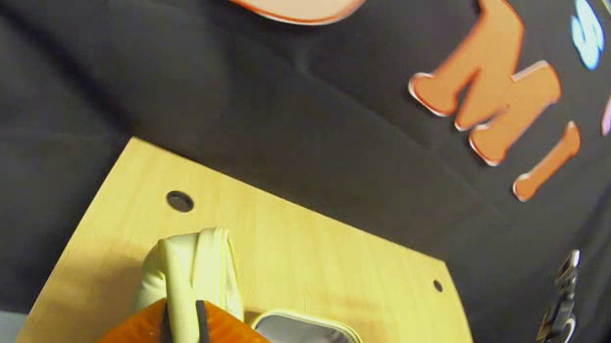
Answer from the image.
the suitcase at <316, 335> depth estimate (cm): 44
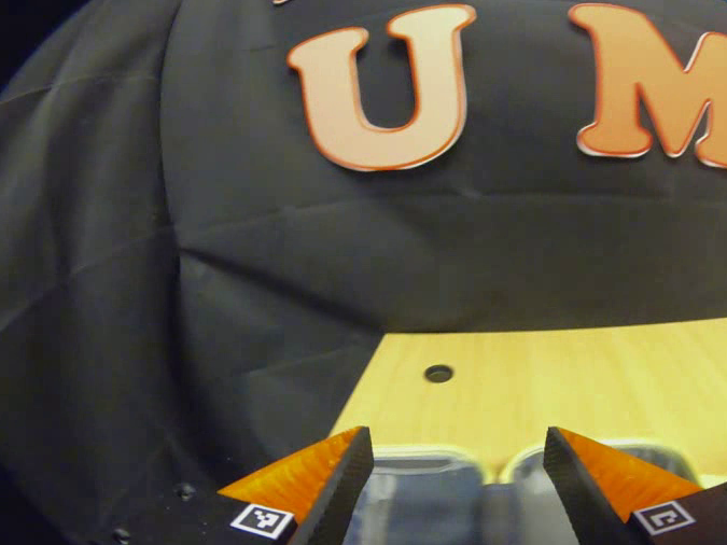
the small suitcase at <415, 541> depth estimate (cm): 26
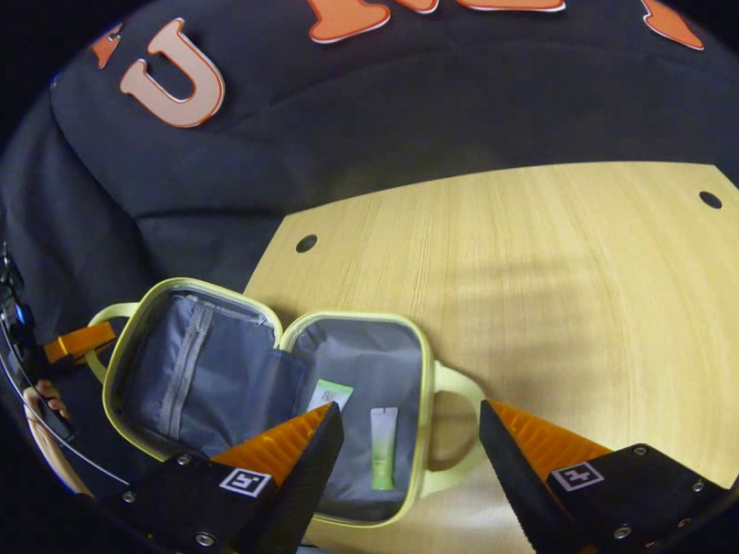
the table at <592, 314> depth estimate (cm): 30
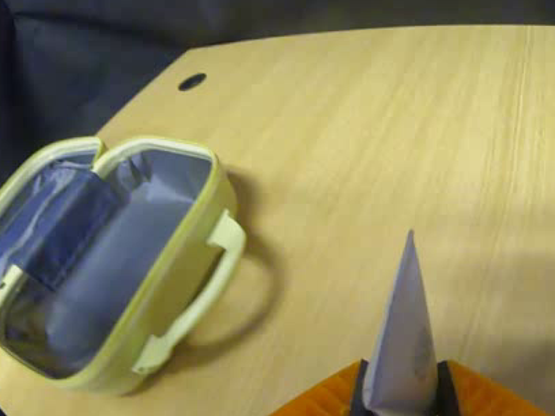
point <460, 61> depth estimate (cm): 51
